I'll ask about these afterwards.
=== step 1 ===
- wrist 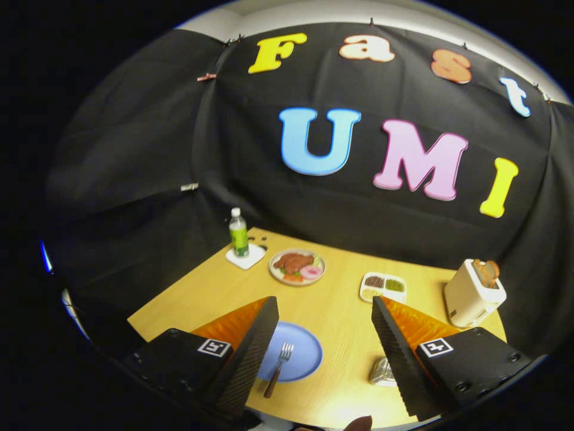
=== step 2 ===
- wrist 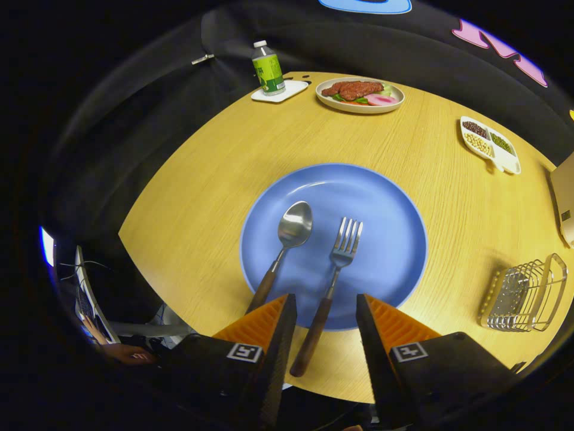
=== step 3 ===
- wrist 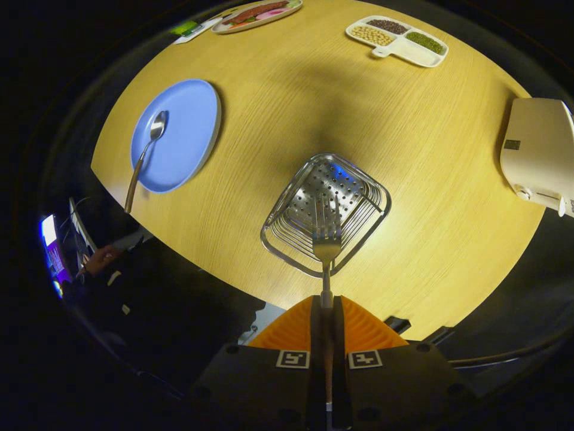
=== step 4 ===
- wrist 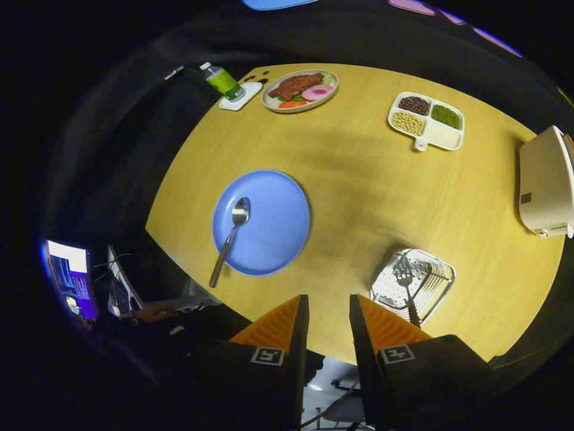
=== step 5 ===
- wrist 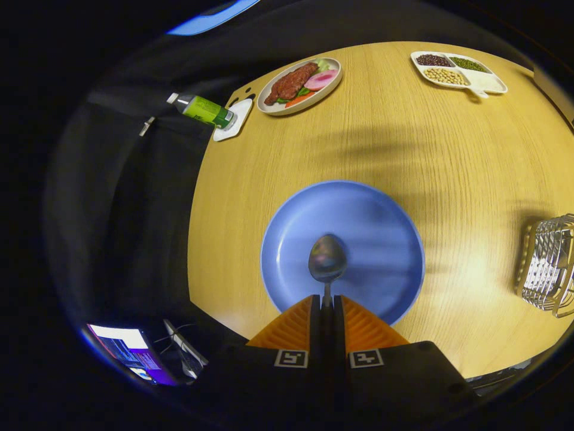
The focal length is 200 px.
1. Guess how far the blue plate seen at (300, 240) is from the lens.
10.2 inches
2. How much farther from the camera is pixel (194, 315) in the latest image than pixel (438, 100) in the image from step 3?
24.9 inches
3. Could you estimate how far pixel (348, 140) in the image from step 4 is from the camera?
13.6 inches
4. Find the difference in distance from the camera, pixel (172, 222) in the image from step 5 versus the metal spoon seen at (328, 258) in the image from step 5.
23.8 inches
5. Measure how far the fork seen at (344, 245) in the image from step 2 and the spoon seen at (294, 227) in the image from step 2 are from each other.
2.5 inches
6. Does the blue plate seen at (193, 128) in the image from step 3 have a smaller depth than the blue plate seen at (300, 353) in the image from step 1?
yes
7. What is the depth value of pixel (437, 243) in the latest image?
6.2 inches
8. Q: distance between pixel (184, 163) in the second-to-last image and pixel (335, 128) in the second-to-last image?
18.1 inches
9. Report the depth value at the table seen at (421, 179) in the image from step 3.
8.1 inches
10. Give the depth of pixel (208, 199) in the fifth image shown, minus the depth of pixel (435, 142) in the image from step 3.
10.9 inches
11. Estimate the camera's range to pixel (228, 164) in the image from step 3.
10.3 inches
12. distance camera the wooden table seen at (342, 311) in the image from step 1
19.4 inches
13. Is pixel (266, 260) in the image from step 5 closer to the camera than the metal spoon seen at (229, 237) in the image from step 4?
yes
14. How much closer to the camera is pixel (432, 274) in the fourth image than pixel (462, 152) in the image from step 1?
11.0 inches
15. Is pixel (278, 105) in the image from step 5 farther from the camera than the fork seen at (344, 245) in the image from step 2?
yes
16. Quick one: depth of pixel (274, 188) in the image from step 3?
10.0 inches
